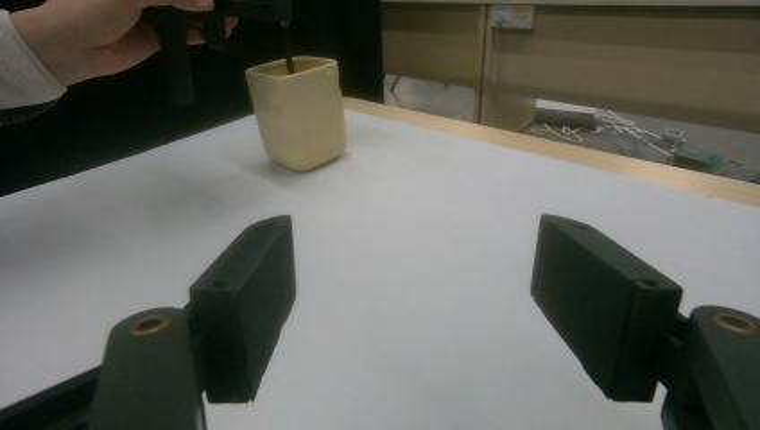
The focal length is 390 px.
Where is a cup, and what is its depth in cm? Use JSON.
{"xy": [296, 99], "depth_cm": 39.2}
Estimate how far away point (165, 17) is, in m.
0.342
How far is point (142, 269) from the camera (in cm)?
30.8
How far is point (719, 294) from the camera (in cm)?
25.1
